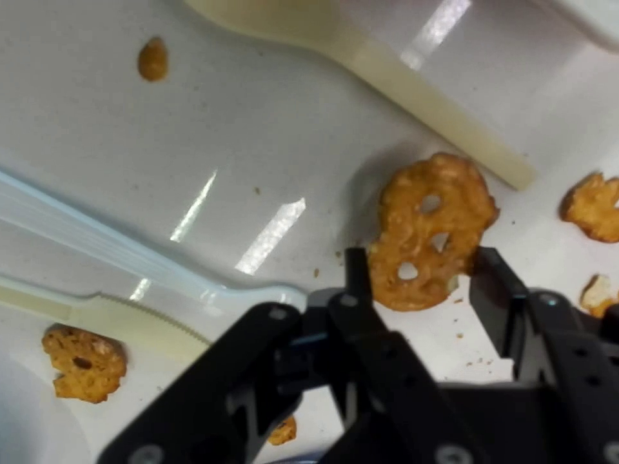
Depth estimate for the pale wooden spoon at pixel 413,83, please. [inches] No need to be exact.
~6 inches.
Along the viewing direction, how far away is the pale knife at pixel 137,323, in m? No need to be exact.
~0.20 meters.
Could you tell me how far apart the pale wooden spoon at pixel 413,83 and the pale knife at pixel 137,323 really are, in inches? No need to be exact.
~6 inches.
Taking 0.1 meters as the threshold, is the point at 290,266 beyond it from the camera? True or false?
True.
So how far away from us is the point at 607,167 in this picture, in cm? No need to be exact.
~17 centimeters.
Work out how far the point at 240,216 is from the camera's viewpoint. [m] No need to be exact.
~0.18 meters.
